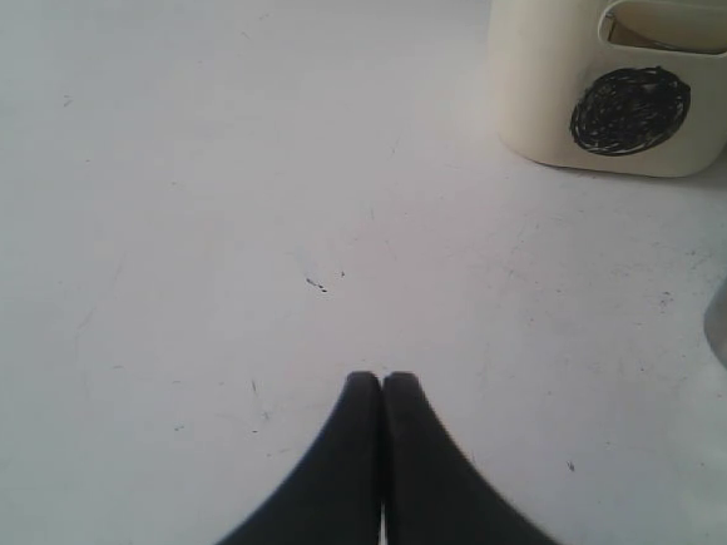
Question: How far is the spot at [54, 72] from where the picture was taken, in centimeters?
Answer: 45.2 centimeters from the camera.

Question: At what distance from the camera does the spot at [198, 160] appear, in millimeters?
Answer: Somewhere near 384 millimeters.

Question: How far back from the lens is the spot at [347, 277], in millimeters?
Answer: 318 millimeters from the camera.

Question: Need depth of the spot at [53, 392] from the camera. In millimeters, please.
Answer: Depth: 258 millimeters.

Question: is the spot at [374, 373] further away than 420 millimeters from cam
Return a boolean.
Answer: False

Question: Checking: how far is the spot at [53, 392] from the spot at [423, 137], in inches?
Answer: Straight line: 10.9 inches.

